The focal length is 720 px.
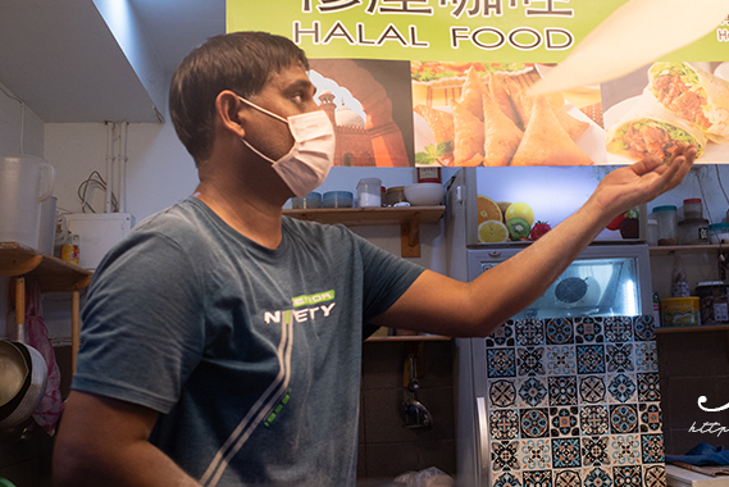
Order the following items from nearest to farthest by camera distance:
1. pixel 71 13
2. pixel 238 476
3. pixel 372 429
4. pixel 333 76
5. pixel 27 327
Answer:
1. pixel 238 476
2. pixel 333 76
3. pixel 71 13
4. pixel 27 327
5. pixel 372 429

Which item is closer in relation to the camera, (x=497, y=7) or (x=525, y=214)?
(x=497, y=7)

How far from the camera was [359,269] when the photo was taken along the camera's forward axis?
4.11 feet

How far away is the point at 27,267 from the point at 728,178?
3655mm

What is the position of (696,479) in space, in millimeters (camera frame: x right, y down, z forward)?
(1392, 992, 2934)

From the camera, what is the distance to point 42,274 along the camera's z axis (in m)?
3.35

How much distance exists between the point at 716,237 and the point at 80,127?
352cm

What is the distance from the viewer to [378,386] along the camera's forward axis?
3.95 meters

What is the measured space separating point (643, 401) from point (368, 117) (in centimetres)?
208

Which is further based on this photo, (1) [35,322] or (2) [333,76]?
(1) [35,322]

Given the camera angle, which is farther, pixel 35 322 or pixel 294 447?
pixel 35 322

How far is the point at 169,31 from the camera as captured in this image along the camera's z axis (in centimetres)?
360

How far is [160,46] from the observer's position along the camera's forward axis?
373 cm

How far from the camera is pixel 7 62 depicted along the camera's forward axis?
3.17 meters

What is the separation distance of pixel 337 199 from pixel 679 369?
6.91 feet

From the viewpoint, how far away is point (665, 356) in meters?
3.90

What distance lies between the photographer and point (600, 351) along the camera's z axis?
319 centimetres

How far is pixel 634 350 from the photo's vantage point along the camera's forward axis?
10.5 feet

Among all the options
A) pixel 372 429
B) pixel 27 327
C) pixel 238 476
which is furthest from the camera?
pixel 372 429

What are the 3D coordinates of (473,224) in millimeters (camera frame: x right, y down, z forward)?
(508, -86, 3321)

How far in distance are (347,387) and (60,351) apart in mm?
3066

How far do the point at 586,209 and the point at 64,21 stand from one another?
90.9 inches

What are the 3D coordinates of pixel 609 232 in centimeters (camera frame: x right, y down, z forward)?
(115, -5, 332)
